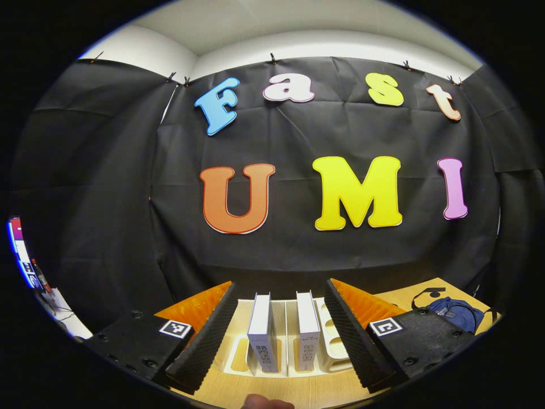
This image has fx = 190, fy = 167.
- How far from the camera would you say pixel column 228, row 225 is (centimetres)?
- 60.4 cm
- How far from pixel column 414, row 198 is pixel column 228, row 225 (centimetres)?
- 64.8 cm
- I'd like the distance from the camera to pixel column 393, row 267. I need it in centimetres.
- 50.6 cm
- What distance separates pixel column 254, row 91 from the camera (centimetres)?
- 63.9 cm
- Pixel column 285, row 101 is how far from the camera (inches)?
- 23.7 in
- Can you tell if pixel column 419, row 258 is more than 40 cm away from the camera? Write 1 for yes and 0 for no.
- 1
